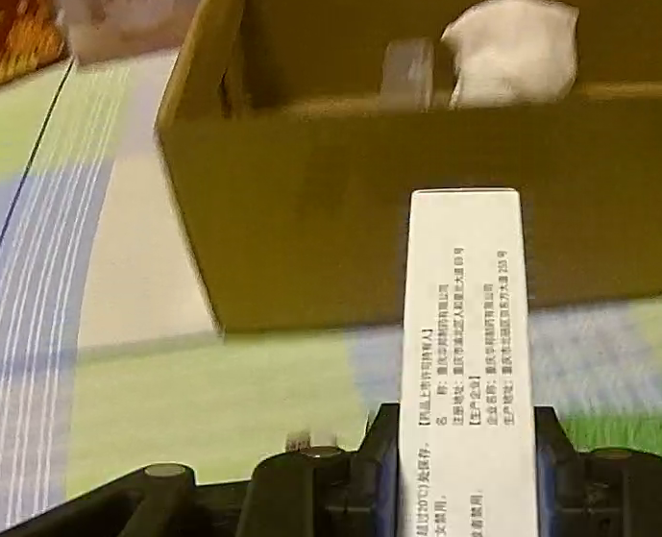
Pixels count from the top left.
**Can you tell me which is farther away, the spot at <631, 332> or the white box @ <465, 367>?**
The spot at <631, 332>.

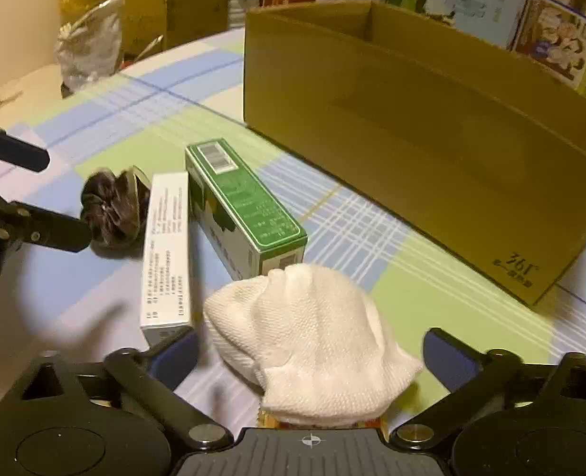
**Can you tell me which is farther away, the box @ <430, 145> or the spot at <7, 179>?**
The spot at <7, 179>.

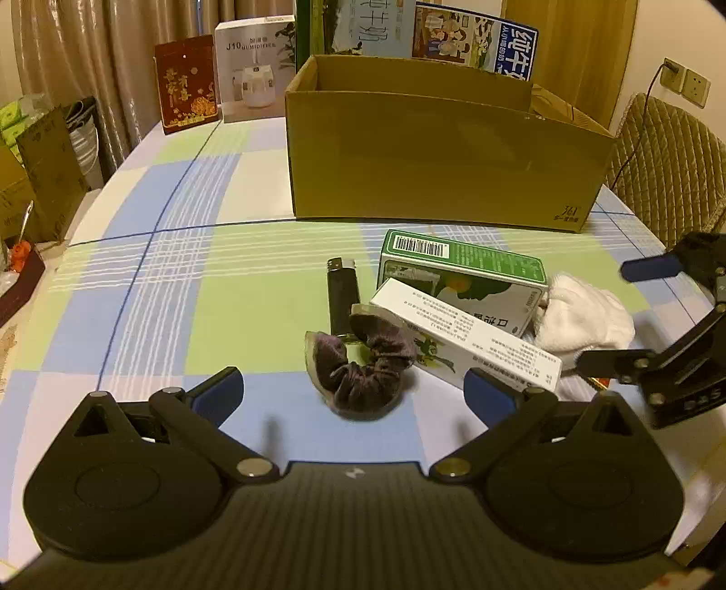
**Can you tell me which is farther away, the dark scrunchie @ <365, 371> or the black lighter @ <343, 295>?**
The black lighter.

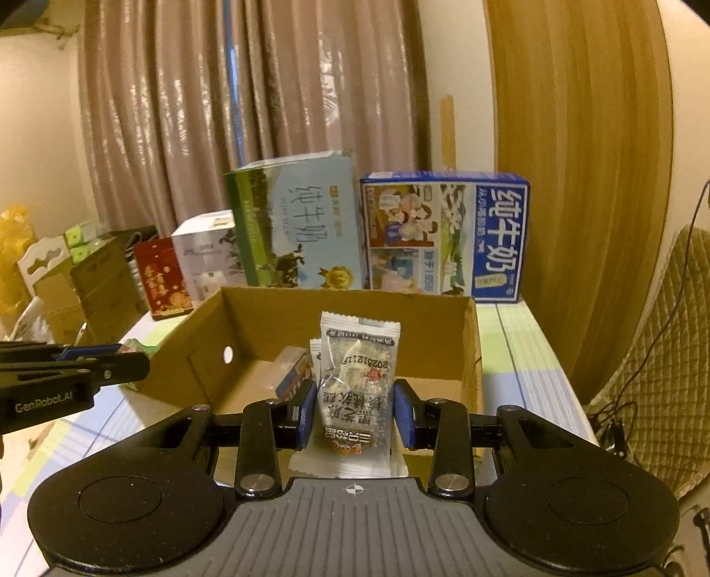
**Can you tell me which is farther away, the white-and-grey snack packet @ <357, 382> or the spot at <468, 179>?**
The spot at <468, 179>.

